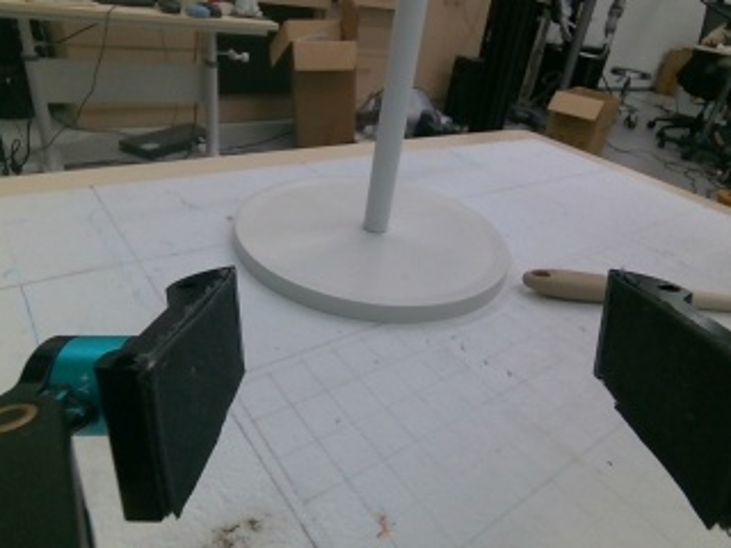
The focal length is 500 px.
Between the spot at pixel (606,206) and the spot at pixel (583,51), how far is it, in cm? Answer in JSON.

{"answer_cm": 370.2}

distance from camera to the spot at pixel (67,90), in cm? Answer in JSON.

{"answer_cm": 173.9}

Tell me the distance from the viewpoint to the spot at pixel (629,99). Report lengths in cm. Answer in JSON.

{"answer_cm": 395.4}

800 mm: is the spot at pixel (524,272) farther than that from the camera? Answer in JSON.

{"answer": false}

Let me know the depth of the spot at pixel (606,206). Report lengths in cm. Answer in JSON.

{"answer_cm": 52.5}

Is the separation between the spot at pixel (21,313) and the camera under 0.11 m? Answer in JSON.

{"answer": false}

